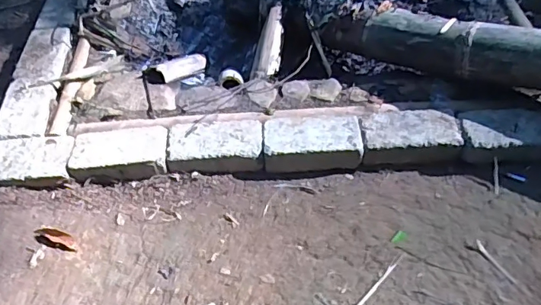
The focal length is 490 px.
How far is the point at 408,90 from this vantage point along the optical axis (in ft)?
3.797

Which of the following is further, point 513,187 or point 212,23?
point 212,23

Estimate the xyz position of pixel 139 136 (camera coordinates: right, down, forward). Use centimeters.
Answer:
(-28.9, -3.5, 107.4)

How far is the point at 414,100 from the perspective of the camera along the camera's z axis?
1136 mm

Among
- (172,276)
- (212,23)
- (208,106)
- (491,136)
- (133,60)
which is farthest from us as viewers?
(212,23)

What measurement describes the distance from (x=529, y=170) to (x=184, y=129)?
734 mm

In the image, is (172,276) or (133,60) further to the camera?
(133,60)

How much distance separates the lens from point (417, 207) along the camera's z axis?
3.328 feet

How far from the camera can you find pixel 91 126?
1.125 m

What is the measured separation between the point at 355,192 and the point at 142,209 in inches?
17.70

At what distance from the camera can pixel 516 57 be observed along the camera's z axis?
40.33 inches

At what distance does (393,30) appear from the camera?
1151 millimetres

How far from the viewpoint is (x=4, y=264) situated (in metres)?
0.948

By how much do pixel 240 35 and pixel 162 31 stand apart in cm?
24.3

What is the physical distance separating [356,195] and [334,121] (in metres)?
0.169

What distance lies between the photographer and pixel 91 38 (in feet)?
4.380

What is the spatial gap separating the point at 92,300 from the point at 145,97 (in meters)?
0.485

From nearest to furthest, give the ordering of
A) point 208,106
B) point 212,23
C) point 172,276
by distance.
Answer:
point 172,276 < point 208,106 < point 212,23

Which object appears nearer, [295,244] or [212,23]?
[295,244]

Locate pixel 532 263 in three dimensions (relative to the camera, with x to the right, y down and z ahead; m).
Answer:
(0.482, 0.205, 0.923)

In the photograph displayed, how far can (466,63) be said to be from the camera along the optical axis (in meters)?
1.071

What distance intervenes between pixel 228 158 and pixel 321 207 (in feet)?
0.724

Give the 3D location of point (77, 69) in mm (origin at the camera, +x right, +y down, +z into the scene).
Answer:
(-502, -217, 1257)
